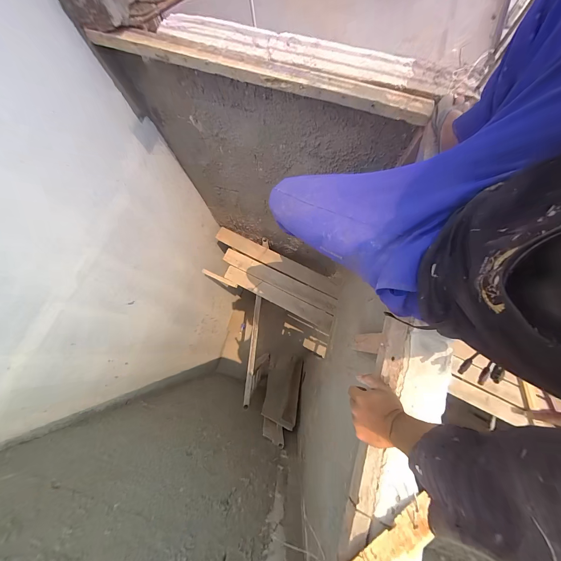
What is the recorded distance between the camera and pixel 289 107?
847mm

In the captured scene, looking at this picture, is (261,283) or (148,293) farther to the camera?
(261,283)

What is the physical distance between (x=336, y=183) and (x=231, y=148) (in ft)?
2.555

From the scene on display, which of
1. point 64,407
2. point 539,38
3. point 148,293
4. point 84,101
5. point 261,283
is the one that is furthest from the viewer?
point 261,283

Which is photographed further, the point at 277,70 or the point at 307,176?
the point at 277,70

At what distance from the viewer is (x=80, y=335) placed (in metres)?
1.105

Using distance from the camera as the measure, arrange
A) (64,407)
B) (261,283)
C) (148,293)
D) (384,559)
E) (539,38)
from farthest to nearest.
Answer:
(261,283)
(148,293)
(64,407)
(384,559)
(539,38)

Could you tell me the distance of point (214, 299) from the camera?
256.9 cm

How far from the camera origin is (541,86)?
1.083 feet

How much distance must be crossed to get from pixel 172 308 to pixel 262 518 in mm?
1269

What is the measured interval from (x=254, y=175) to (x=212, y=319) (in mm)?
1722

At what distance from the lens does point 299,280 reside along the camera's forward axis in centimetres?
188.0

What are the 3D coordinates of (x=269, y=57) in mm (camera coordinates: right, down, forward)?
(-30, -620, 728)

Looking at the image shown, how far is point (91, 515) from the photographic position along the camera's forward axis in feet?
2.583

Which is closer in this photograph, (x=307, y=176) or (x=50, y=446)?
(x=307, y=176)

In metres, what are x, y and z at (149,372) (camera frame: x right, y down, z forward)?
(-0.897, 0.629, 1.790)

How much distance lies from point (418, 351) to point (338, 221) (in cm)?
31.9

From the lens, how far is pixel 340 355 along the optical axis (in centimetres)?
120.9

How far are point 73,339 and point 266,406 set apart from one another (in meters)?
1.412

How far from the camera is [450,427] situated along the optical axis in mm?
306

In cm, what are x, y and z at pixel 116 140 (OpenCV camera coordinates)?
(-61.7, -52.8, 98.4)

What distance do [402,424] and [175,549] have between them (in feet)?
2.612

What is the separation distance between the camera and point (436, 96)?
677mm
